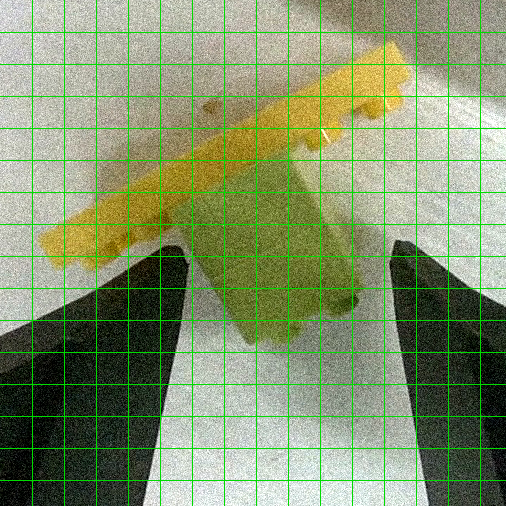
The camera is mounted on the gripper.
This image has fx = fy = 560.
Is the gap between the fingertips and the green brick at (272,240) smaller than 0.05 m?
yep
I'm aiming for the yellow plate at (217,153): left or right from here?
left
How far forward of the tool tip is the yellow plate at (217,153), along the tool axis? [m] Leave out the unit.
0.006
